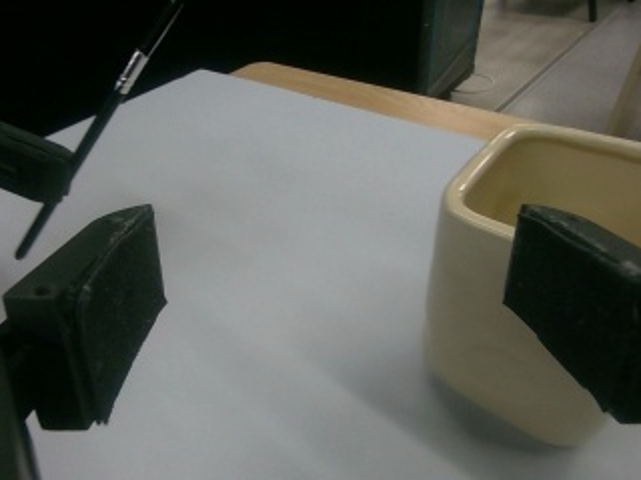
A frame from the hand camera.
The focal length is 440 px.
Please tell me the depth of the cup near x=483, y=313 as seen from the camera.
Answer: That's 0.164m.
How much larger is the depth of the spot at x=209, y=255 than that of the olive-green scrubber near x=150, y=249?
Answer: I can't find the olive-green scrubber in this picture.
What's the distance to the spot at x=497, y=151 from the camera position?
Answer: 0.180m.
